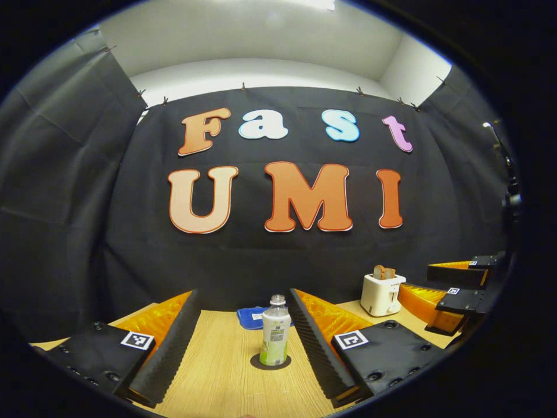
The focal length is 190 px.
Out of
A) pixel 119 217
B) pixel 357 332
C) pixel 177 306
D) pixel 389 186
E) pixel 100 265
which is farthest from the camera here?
pixel 389 186

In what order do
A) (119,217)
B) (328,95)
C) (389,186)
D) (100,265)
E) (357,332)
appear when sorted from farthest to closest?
(328,95) > (389,186) > (119,217) > (100,265) > (357,332)

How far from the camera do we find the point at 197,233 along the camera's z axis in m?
0.615

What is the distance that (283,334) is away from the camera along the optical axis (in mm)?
261

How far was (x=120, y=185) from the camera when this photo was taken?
598 millimetres

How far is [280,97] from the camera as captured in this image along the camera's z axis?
886mm

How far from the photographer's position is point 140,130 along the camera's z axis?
0.754 meters

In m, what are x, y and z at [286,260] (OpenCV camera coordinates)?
(0.035, 0.205, 0.627)

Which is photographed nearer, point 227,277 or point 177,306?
point 177,306

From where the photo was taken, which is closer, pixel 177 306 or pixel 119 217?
pixel 177 306

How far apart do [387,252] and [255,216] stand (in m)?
0.594

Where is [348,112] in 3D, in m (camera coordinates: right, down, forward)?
(0.411, -0.583, 0.826)

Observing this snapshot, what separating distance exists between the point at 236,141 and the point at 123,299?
959mm

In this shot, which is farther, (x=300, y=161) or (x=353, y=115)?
(x=353, y=115)

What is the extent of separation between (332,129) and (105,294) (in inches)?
52.28

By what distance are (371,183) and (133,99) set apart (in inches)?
61.66

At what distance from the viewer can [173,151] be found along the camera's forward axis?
0.739 metres

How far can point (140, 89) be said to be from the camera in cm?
89.9

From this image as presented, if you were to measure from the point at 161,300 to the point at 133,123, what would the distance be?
116.2cm

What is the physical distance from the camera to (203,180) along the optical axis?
2.225ft

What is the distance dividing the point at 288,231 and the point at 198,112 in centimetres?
90.1

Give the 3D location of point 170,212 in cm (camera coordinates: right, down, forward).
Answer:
(-42.2, 1.4, 63.0)

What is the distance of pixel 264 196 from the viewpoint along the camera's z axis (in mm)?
662
